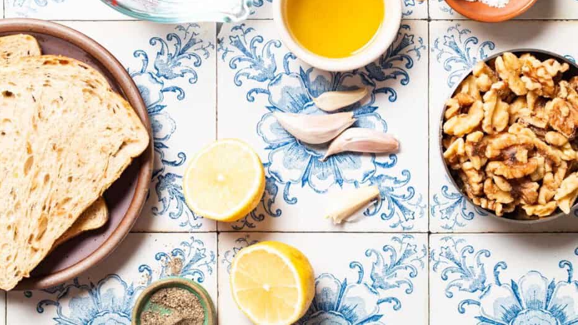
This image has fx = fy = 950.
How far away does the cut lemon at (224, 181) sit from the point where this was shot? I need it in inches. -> 24.8 in
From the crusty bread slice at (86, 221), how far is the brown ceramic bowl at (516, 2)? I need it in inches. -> 12.9 in
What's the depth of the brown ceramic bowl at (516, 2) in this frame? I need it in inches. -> 25.2 in
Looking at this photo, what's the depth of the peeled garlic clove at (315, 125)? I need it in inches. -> 26.0 in
